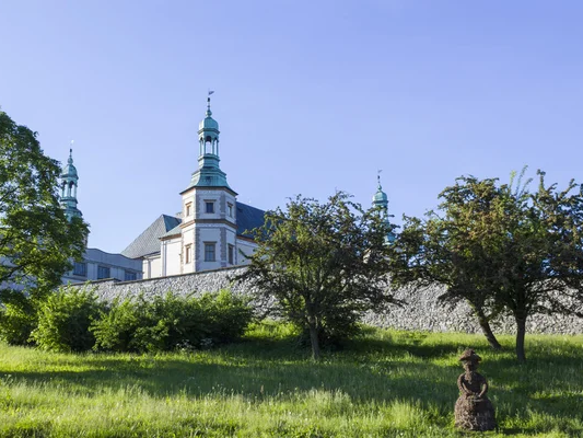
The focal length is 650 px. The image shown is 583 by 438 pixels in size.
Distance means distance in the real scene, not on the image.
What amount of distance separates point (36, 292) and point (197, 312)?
17.5ft

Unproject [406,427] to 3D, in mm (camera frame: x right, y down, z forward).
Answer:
(1788, 3245, 10100)

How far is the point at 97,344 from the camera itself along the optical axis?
21.7 meters

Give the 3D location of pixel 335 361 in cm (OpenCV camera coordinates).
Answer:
(119, 389, 1767)

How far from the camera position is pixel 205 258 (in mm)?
52167

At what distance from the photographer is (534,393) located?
1290 centimetres

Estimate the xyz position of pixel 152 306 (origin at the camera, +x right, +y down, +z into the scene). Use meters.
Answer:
(-4.81, 3.01, 22.40)

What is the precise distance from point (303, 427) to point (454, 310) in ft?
44.6

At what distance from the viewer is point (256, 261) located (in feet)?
63.3

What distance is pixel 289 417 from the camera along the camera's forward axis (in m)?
10.4

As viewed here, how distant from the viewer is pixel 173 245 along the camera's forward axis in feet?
188

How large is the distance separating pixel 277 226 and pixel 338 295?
2.85 metres

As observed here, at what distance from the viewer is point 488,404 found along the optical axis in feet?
34.5

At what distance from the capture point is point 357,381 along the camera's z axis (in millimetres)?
13988

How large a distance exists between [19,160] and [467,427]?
14569 mm

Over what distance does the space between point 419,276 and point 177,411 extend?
981cm

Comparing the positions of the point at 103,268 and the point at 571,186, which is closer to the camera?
the point at 571,186

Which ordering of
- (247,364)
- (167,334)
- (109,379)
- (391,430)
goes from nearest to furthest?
(391,430) < (109,379) < (247,364) < (167,334)

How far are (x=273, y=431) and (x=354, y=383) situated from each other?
4279 mm

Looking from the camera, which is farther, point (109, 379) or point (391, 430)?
point (109, 379)

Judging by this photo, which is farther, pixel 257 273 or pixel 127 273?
pixel 127 273

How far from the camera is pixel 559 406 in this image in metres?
11.8

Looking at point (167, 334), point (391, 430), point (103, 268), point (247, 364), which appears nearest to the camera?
point (391, 430)
